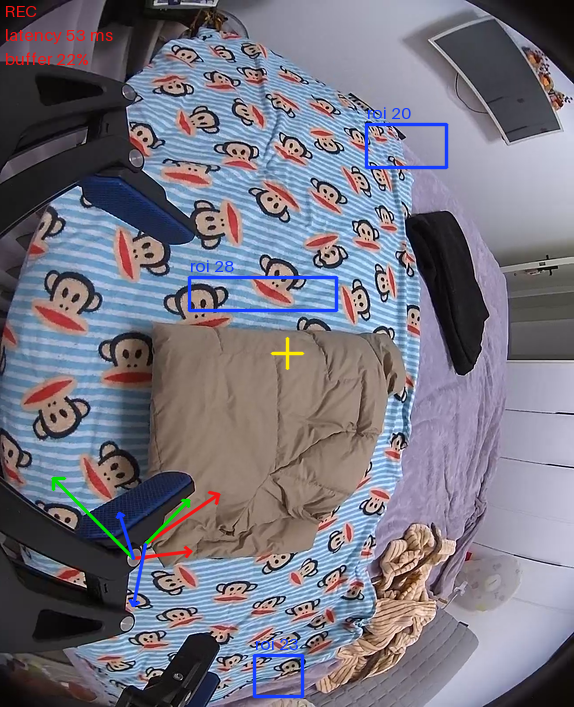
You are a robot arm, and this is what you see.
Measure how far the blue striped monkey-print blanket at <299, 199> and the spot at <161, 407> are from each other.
15.4 inches

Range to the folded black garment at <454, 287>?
22.9 inches

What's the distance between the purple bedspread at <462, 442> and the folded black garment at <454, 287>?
21.6 inches

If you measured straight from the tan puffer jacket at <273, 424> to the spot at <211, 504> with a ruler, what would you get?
4.2 inches

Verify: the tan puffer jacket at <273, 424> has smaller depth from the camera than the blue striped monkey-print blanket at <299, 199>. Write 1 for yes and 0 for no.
1

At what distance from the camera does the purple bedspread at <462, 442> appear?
29.6 inches

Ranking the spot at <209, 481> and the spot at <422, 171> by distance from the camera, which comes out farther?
The spot at <422, 171>

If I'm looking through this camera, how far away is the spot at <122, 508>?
3.0 inches

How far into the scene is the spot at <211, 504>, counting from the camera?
9.6 inches

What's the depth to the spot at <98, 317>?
10.6 inches

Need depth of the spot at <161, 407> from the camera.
9.0 inches

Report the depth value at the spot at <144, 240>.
11.8 inches

